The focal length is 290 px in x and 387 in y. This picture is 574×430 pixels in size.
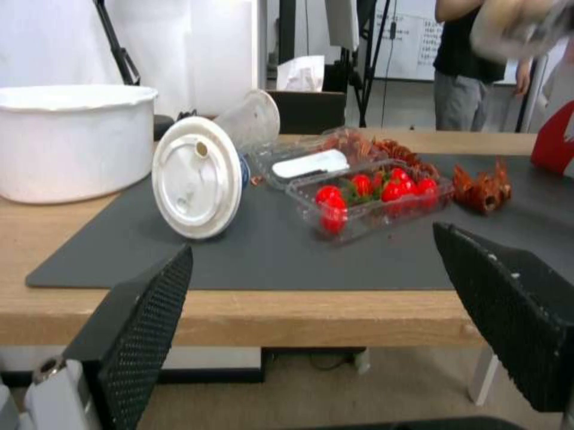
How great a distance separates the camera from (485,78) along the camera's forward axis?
4.658 feet

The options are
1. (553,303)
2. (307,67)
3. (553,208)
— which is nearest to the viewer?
(553,303)

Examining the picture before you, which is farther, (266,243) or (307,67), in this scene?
(307,67)

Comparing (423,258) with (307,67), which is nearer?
(423,258)

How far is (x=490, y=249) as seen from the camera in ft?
0.294

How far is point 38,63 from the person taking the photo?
766mm

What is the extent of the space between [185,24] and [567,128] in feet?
2.742

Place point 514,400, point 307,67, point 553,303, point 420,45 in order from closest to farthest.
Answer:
point 553,303
point 307,67
point 514,400
point 420,45

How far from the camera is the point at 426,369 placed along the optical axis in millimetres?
1206

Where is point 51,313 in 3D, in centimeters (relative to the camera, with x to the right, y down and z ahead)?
(-16.8, 5.1, 20.5)

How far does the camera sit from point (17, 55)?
760 mm

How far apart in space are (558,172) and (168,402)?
3.993 feet

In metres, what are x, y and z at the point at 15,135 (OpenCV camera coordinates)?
(-0.291, -0.066, 0.308)

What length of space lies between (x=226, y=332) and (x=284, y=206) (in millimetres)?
177

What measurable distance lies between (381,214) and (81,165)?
35.3 centimetres

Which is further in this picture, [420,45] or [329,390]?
[420,45]

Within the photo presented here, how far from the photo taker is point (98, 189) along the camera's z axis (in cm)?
36.7

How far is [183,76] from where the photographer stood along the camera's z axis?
788 mm

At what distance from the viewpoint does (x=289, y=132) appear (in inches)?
28.88

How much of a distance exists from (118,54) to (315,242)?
606 mm

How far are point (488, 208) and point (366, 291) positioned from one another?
0.739 ft

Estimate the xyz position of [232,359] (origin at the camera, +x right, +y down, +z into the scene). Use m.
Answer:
(-0.210, 0.414, 1.126)

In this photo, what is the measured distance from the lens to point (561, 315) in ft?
0.219
